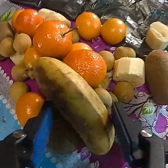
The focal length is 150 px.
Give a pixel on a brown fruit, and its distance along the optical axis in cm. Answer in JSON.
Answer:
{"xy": [61, 136], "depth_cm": 12.8}

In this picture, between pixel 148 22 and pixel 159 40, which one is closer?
pixel 159 40

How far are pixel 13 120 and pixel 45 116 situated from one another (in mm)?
100

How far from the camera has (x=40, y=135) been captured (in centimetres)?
8.4

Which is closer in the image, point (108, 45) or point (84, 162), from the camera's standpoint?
point (84, 162)

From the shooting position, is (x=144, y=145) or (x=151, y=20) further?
(x=151, y=20)

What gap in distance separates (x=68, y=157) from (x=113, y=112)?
0.278ft

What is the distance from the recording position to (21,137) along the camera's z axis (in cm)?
7.5

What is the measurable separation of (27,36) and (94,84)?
0.108m

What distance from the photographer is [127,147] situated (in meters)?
0.076

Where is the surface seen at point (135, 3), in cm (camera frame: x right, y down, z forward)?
(8.9, -13.5, 21.9)

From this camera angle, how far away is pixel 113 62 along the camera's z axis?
17.4 cm

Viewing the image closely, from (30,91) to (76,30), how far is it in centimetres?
10.2

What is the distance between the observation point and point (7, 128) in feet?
0.550

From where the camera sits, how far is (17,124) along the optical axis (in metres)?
0.170

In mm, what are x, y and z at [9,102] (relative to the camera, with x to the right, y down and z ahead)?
(-98, 27, 182)

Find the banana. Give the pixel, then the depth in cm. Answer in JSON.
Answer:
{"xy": [73, 100], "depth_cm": 10.7}

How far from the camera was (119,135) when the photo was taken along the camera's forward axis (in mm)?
90

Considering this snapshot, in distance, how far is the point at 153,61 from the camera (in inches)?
6.00
